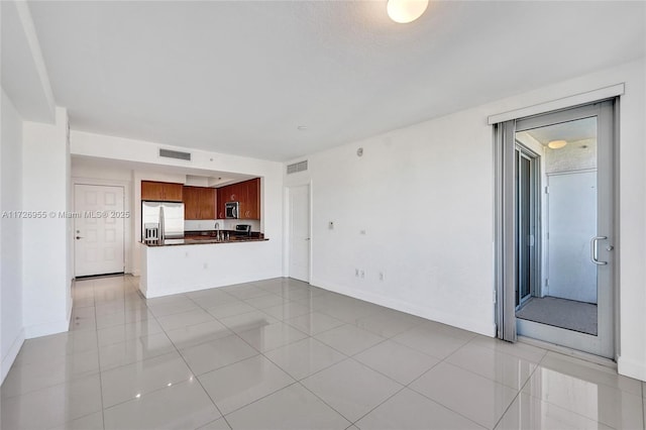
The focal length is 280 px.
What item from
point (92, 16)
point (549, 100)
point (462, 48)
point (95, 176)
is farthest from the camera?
point (95, 176)

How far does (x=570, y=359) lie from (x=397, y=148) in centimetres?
306

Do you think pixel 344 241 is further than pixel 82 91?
Yes

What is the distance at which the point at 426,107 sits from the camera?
11.0 feet

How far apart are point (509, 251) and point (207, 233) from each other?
299 inches

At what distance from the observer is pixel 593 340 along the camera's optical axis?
8.84 ft

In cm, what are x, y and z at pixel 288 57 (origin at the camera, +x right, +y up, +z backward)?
(-29, 130, -231)

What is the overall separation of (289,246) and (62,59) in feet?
15.6

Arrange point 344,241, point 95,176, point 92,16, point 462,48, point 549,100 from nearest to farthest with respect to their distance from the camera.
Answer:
point 92,16 → point 462,48 → point 549,100 → point 344,241 → point 95,176

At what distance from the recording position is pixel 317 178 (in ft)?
18.3

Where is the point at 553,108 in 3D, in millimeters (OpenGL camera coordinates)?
(2308, 1066, -2807)

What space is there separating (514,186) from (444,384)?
7.31 feet

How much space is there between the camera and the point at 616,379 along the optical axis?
2.35 m

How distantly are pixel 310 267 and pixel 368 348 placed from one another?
2939 mm

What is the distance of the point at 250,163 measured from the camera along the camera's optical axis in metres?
6.02

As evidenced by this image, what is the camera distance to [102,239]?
6535 mm

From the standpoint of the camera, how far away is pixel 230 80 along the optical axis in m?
2.70

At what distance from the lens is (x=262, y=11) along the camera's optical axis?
1.81 m

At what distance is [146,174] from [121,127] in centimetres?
289

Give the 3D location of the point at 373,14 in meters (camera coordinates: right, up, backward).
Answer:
(0.33, 1.31, -1.83)

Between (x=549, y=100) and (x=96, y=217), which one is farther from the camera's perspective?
(x=96, y=217)

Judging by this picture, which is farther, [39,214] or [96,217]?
[96,217]

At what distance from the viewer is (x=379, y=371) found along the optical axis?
2490 mm
